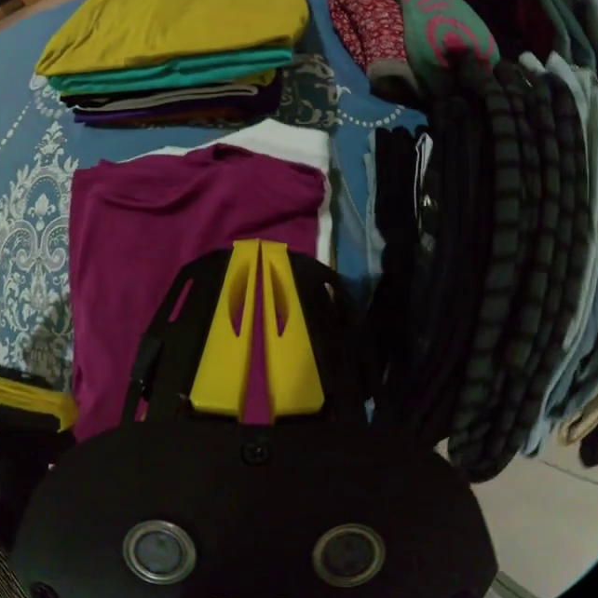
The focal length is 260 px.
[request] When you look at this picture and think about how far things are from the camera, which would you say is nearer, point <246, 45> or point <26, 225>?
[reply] point <246, 45>
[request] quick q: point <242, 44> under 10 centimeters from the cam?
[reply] No
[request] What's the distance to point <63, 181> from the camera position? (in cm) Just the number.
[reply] 32.7
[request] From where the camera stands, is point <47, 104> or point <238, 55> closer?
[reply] point <238, 55>
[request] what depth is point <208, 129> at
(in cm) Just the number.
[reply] 37.9
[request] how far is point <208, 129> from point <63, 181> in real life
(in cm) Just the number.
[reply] 30.4
